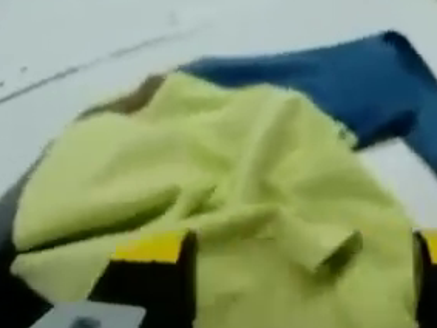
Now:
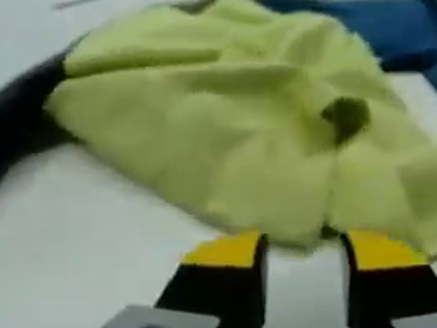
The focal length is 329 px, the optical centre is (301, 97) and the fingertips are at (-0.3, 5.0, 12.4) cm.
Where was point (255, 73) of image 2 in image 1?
[228, 224]
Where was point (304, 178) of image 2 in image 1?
out of view
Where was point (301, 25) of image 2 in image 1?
[265, 112]
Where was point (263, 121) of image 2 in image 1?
[247, 278]
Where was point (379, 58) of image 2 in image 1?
[354, 135]
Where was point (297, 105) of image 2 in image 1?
[282, 251]
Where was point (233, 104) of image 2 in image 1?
[212, 261]
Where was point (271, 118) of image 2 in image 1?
[254, 270]
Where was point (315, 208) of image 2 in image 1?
out of view
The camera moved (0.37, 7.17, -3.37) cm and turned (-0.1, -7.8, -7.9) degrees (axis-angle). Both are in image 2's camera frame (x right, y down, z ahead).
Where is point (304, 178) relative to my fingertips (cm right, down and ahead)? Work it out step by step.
Same point in image 1: out of view, so can't triangulate
Estimated depth ≈ 16.6 cm
Right of the camera = (x - centre x) · depth / focal length = (304 - 301) · 16.6 / 329 = 0.2 cm
Down from the camera = (y - centre y) · depth / focal length = (178 - 97) · 16.6 / 329 = 4.1 cm
Offset = (right, down, depth) - fingertips = (0.2, 4.1, 16.6) - (-0.3, 5.0, 12.4) = (0.5, -0.9, 4.2) cm
Would closing now pinch that exact spot? no
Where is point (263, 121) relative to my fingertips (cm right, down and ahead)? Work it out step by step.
Same point in image 1: (247, 278)
Lens distortion: too large to triangulate
Estimated depth ≈ 17.9 cm
Right of the camera = (x - centre x) · depth / focal length = (263 - 301) · 17.9 / 329 = -2.1 cm
Down from the camera = (y - centre y) · depth / focal length = (121 - 97) · 17.9 / 329 = 1.3 cm
Offset = (right, down, depth) - fingertips = (-2.1, 1.3, 17.9) - (-0.3, 5.0, 12.4) = (-1.8, -3.7, 5.5) cm
Would closing now pinch that exact spot? no
